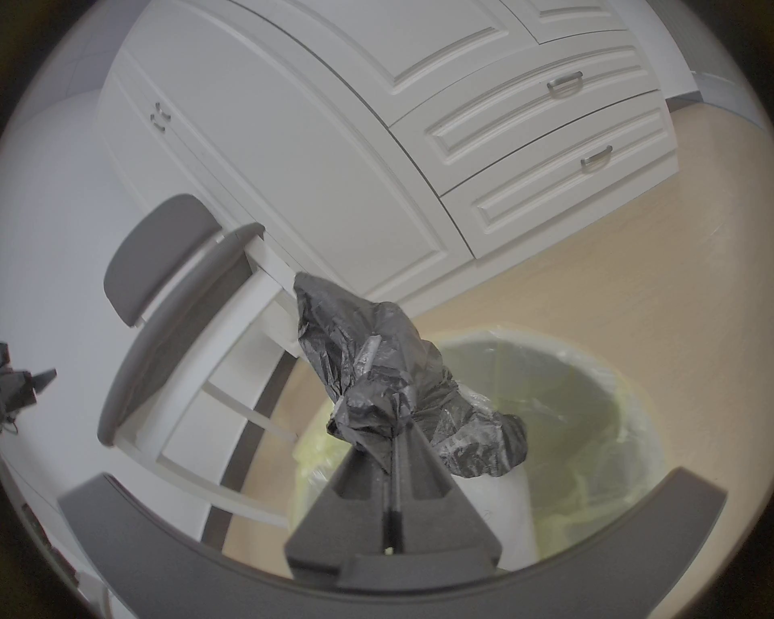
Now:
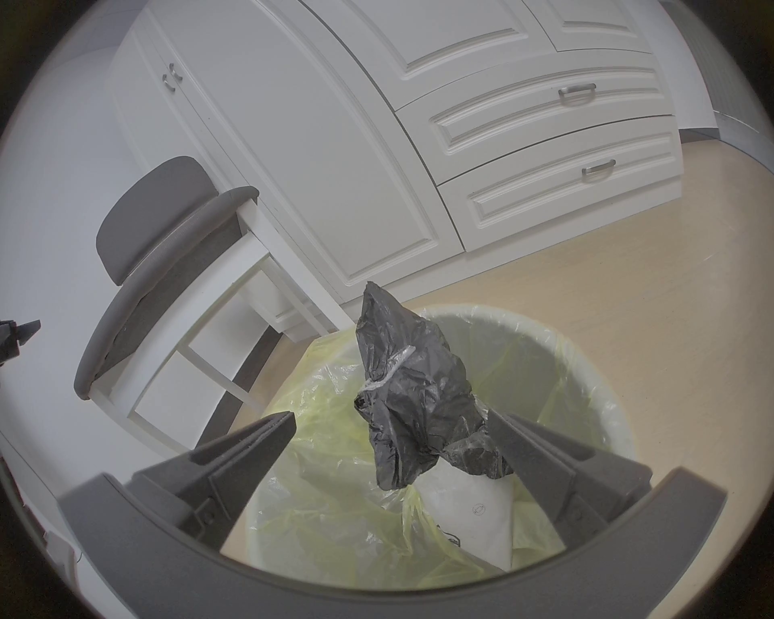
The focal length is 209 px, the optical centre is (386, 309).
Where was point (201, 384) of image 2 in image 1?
[223, 417]
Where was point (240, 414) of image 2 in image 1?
[263, 441]
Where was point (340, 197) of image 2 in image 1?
[344, 219]
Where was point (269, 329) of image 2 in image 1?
[285, 354]
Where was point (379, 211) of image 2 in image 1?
[384, 229]
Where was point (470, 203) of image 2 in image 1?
[474, 210]
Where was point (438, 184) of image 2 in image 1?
[440, 195]
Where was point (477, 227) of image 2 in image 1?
[484, 233]
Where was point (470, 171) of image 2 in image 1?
[470, 178]
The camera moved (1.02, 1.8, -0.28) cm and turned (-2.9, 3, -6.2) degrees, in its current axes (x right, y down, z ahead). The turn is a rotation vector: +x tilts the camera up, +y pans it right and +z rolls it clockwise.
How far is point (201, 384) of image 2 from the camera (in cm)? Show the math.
In image 1: (223, 417)
Lens distortion: too large to triangulate
Depth ≈ 64.6 cm
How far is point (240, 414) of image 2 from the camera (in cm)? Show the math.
In image 1: (263, 441)
Lens distortion: too large to triangulate
Depth ≈ 71.0 cm
